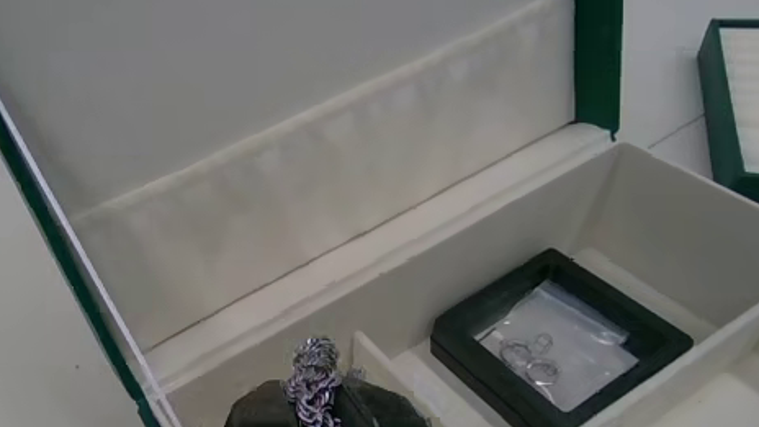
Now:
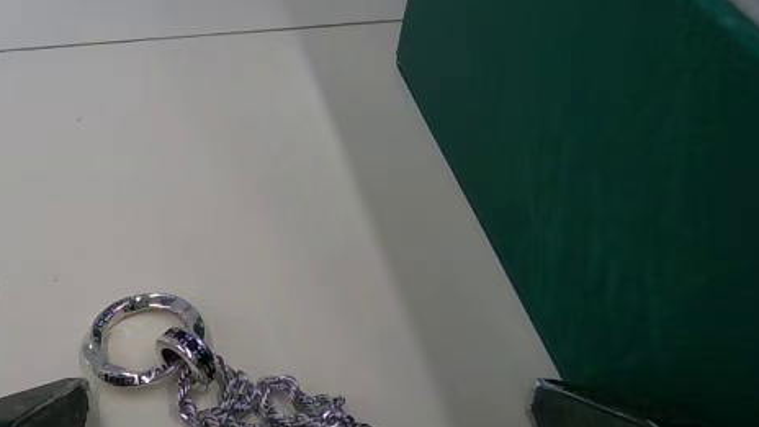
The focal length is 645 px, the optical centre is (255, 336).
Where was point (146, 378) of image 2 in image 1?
out of view
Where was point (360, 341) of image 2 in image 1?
out of view
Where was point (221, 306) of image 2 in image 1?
out of view
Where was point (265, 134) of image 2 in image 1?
out of view
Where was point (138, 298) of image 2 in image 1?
out of view
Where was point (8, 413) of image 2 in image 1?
on the gripper
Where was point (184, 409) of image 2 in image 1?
out of view
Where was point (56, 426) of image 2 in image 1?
on the gripper
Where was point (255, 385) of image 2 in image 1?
out of view
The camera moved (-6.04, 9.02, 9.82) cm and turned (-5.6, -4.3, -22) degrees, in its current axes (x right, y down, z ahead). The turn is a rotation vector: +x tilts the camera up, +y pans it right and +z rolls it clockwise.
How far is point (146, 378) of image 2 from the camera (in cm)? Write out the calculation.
In image 1: out of view, so can't triangulate
Estimated depth ≈ 10.2 cm
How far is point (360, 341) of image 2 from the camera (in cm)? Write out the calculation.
In image 1: out of view, so can't triangulate
Estimated depth ≈ 11.1 cm
